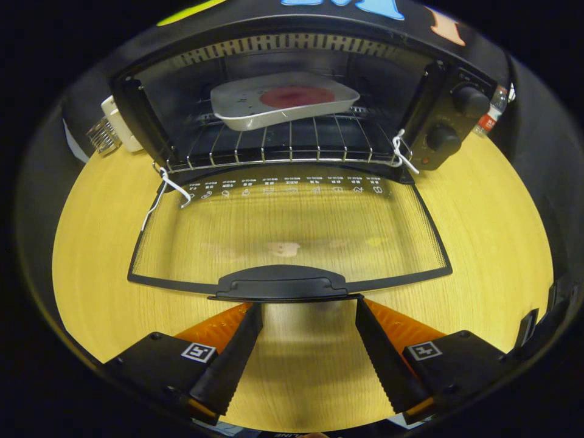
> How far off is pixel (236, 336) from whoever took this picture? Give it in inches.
It's 3.5 in away.
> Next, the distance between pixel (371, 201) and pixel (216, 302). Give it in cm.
It comes to 20.0 cm.
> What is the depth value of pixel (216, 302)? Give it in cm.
I'd estimate 15.4 cm.
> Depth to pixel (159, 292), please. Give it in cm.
The depth is 15.6 cm.
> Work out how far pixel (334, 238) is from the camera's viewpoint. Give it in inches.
About 7.2 in.
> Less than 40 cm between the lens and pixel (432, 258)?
Yes.
